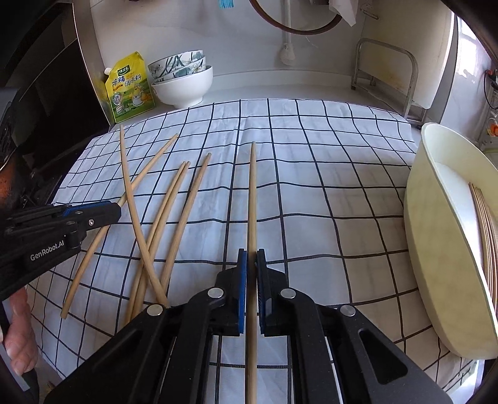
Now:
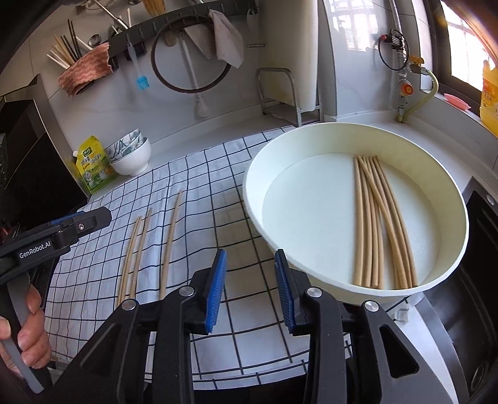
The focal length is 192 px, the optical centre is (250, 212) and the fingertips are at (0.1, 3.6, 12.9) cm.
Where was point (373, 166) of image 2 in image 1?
[481, 200]
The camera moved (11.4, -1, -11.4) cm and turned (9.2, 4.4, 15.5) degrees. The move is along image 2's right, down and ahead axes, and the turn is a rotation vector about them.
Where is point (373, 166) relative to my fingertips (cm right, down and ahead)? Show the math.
Match in image 1: (481, 200)
Lens distortion: too large to triangulate
Depth by eye ≈ 25.7 cm
Right of the camera ≈ 20.0 cm
Down from the camera ≈ -7.4 cm
Offset = (right, down, depth) − fingertips = (20.0, -7.4, 25.7) − (0.1, 3.6, 12.9) = (19.9, -11.0, 12.8) cm
Between the fingers? no
